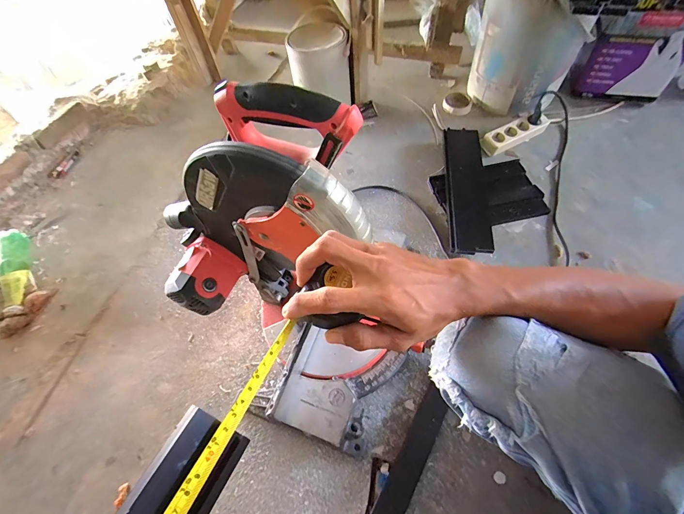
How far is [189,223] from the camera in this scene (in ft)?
1.721

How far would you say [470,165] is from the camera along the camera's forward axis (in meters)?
0.858

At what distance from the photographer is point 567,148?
0.920m

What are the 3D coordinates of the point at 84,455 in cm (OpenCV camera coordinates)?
(-47.2, 36.2, 59.5)

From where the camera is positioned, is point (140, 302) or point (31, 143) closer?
point (140, 302)

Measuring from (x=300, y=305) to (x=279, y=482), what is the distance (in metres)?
0.463

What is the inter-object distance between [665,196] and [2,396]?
1520 millimetres

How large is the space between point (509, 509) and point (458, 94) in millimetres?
1090

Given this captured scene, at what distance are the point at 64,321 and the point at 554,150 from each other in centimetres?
132.6

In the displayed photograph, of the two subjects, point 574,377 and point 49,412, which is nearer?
point 574,377

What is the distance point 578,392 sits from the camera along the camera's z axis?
27.1 centimetres

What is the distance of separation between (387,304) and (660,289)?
264mm

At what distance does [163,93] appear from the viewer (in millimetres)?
1083

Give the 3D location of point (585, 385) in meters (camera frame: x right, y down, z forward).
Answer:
(0.205, 0.108, 0.273)

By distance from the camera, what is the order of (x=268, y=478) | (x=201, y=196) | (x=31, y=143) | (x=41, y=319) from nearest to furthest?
(x=201, y=196)
(x=268, y=478)
(x=41, y=319)
(x=31, y=143)

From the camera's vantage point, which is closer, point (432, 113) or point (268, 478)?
point (268, 478)

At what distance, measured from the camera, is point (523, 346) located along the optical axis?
11.00 inches

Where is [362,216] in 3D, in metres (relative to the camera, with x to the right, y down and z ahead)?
(0.024, -0.049, 0.386)

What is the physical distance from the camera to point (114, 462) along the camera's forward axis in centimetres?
56.9

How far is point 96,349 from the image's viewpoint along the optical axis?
0.689 metres

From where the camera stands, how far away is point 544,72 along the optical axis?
2.945 ft

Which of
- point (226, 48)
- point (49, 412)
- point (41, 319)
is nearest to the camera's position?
point (49, 412)

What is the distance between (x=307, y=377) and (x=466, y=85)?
106.3cm
